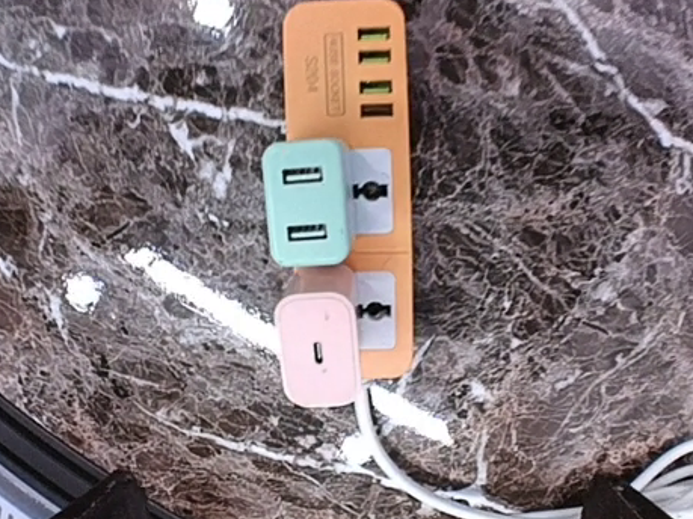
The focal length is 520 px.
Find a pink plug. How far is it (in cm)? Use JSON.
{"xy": [316, 322], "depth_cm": 17.0}
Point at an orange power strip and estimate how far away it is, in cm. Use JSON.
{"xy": [346, 73], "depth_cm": 19.5}
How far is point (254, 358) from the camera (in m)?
0.252
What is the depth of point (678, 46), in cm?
21.5
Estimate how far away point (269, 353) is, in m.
0.251
